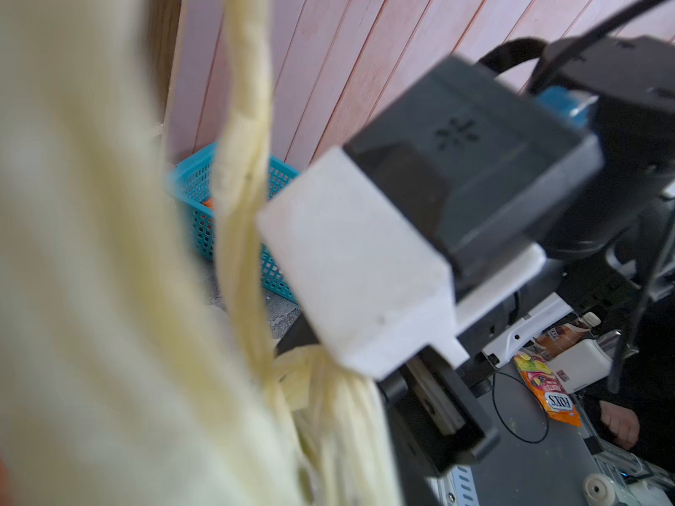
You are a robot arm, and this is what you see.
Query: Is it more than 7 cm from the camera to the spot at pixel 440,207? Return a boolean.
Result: false
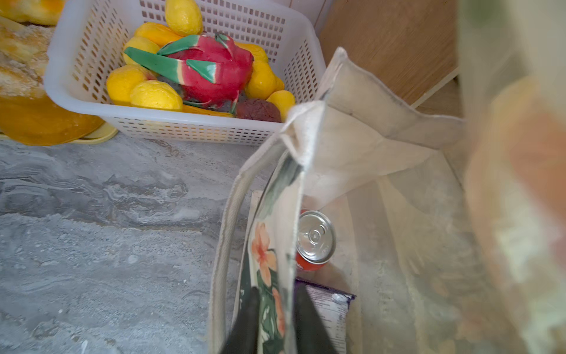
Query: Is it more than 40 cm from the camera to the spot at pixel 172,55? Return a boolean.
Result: false
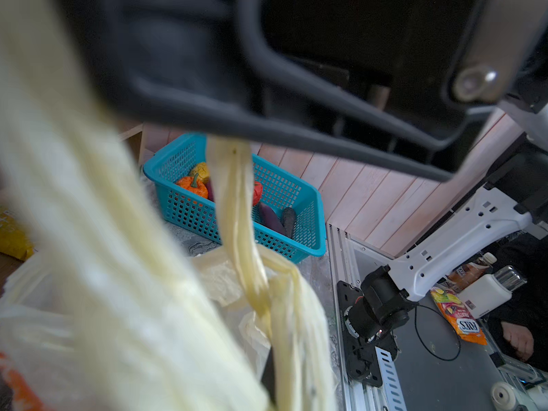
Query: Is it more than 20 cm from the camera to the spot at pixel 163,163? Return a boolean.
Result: true
